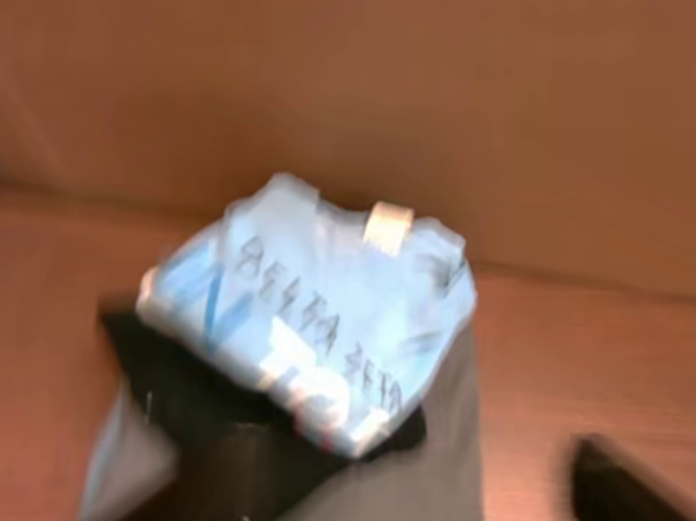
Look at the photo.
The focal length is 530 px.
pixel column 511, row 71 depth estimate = 331 mm
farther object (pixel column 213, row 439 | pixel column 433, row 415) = pixel column 433, row 415
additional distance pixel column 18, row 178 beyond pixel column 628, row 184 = 145 mm
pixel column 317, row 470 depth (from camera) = 355 mm
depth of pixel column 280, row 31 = 338 mm
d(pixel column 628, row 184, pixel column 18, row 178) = 565 mm
